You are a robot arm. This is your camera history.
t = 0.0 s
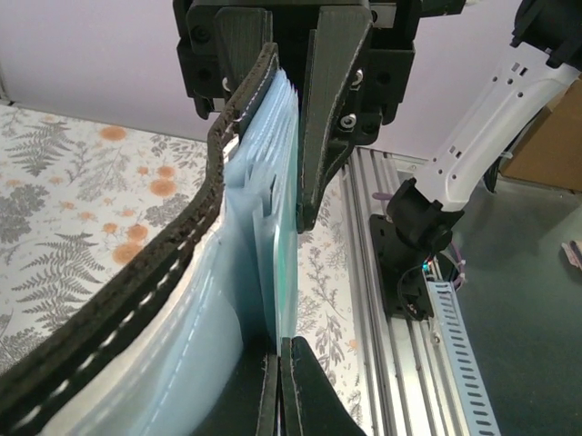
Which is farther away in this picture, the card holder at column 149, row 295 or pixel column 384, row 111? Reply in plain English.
Out of the card holder at column 149, row 295 and pixel column 384, row 111, the one further from the camera is pixel column 384, row 111.
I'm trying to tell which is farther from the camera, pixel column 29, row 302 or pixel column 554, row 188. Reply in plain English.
Between pixel column 29, row 302 and pixel column 554, row 188, the more distant from the lens is pixel column 554, row 188.
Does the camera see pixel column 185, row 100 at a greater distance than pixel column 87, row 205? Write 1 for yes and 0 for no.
1
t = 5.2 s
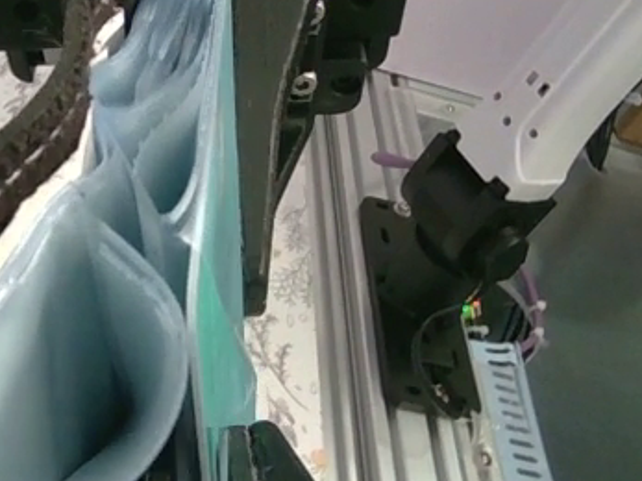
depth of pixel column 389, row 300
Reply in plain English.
In this image, the depth of pixel column 389, row 300 is roughly 62.7 cm.
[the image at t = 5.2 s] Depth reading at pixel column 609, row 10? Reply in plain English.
The range from the camera to pixel column 609, row 10 is 46.3 cm.
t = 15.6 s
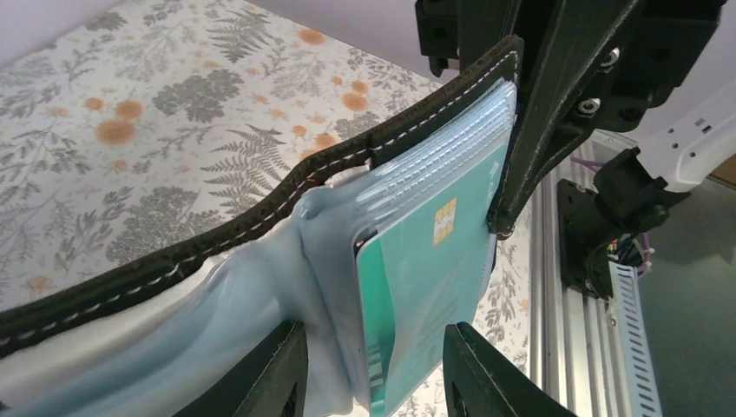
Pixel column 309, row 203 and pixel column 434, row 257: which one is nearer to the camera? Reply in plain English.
The nearer to the camera, of pixel column 309, row 203 and pixel column 434, row 257, is pixel column 309, row 203.
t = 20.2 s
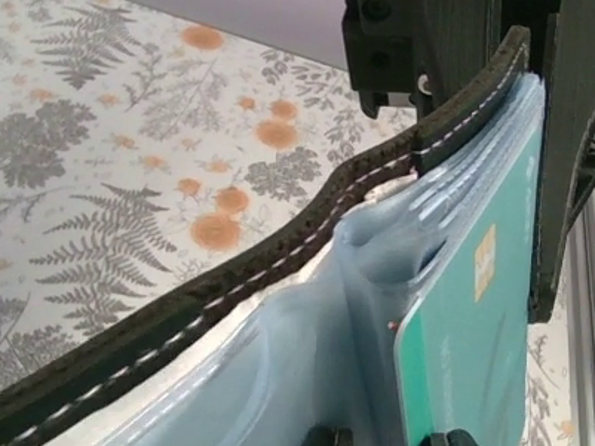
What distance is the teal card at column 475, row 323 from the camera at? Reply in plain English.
The teal card at column 475, row 323 is at a depth of 10.3 cm.
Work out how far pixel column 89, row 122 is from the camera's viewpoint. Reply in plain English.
Judging by eye, pixel column 89, row 122 is 62.0 cm from the camera.
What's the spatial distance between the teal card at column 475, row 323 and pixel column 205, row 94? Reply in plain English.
Going straight from the teal card at column 475, row 323 to pixel column 205, row 94 covers 60.5 cm.
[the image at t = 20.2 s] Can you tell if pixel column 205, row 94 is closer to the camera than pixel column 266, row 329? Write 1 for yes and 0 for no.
0
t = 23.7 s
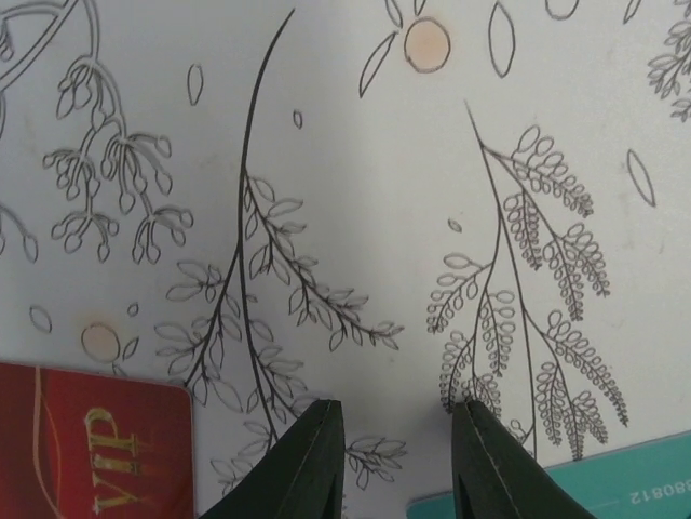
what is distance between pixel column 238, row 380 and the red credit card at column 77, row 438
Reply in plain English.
distance from pixel column 238, row 380 to the red credit card at column 77, row 438 is roughly 4.3 cm
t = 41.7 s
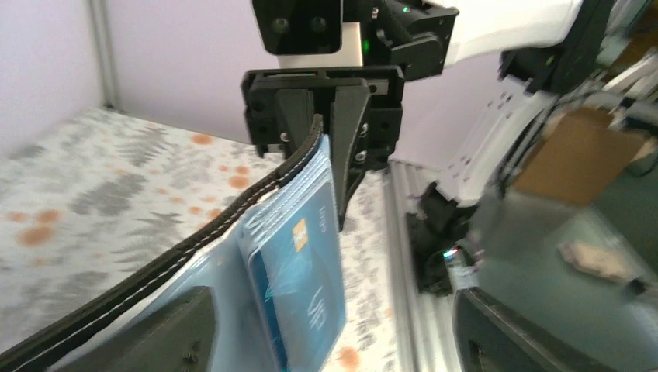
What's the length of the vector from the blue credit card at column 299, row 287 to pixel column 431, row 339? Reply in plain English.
Straight-line distance, the blue credit card at column 299, row 287 to pixel column 431, row 339: 45.3 cm.
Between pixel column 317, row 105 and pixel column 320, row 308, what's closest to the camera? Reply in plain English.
Out of pixel column 317, row 105 and pixel column 320, row 308, closest to the camera is pixel column 320, row 308.
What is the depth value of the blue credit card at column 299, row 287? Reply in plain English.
Judging by eye, the blue credit card at column 299, row 287 is 12.8 cm from the camera.
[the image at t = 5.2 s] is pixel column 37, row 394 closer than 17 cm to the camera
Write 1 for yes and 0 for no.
1
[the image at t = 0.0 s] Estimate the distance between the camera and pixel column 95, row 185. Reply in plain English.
From where the picture was taken, pixel column 95, row 185 is about 60.7 cm away.
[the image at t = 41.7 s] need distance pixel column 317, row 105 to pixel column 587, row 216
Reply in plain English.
The distance of pixel column 317, row 105 from pixel column 587, row 216 is about 100.5 cm.
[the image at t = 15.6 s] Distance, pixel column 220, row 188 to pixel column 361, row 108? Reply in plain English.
The straight-line distance between pixel column 220, row 188 and pixel column 361, row 108 is 25.9 cm.
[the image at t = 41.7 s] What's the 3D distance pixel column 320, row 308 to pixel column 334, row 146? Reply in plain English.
As the crow flies, pixel column 320, row 308 to pixel column 334, row 146 is 8.0 cm.
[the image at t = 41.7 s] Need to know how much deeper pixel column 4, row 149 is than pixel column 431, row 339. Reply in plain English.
The additional distance from the camera to pixel column 4, row 149, beyond pixel column 431, row 339, is 8.9 cm.
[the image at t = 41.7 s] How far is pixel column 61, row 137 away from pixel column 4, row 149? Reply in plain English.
A string stretched from pixel column 61, row 137 to pixel column 4, row 149 would measure 9.1 cm.
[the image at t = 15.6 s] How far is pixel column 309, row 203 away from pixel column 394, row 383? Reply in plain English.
The estimated distance from pixel column 394, row 383 to pixel column 309, row 203 is 7.2 cm.
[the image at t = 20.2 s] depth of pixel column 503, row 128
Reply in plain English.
Pixel column 503, row 128 has a depth from the camera of 10.7 cm.
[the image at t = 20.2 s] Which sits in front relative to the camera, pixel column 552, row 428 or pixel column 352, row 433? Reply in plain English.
Of pixel column 352, row 433 and pixel column 552, row 428, the one nearer the lens is pixel column 352, row 433.
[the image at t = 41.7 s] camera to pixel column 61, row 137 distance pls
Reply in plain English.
The estimated depth of pixel column 61, row 137 from the camera is 66.7 cm.
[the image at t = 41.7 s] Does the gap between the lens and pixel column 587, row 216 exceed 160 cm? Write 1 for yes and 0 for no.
0
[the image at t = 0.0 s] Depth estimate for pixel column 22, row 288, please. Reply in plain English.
The depth of pixel column 22, row 288 is 46.1 cm.
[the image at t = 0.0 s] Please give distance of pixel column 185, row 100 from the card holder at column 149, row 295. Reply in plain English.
The 3D distance between pixel column 185, row 100 and the card holder at column 149, row 295 comes to 77.9 cm.
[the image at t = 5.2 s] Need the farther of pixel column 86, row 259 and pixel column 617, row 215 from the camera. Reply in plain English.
Between pixel column 86, row 259 and pixel column 617, row 215, the one lying at greater depth is pixel column 617, row 215.
